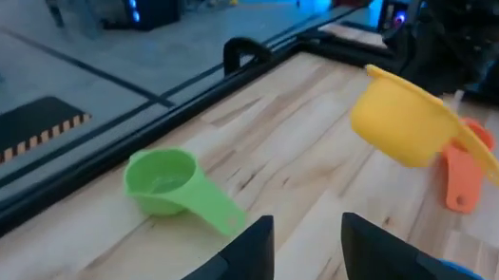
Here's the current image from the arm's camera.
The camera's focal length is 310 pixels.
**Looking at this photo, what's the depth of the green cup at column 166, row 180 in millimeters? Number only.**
346

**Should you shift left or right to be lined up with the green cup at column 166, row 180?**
left

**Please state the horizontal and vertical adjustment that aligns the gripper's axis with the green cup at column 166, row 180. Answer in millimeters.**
left 137, down 70

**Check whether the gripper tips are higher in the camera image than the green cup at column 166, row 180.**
no

